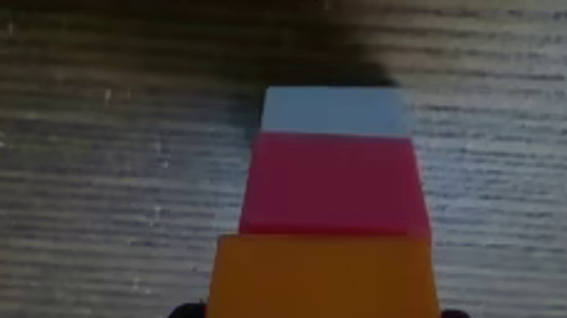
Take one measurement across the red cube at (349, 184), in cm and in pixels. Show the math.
Real span ≈ 2.5 cm
Edge pixels: (248, 182), (421, 187)
Span in pixels = √((421 − 248)² + (187 − 182)²) = 173 px
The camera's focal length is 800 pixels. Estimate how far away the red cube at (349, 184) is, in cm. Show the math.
Depth = focal length × real span / span in pixels = 800 × 2.5 / 173 = 11.6 cm
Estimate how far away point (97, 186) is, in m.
0.16
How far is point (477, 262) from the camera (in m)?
0.17
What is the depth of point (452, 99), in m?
0.16
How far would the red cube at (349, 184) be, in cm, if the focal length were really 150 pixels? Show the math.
Depth = focal length × real span / span in pixels = 150 × 2.5 / 173 = 2.2 cm
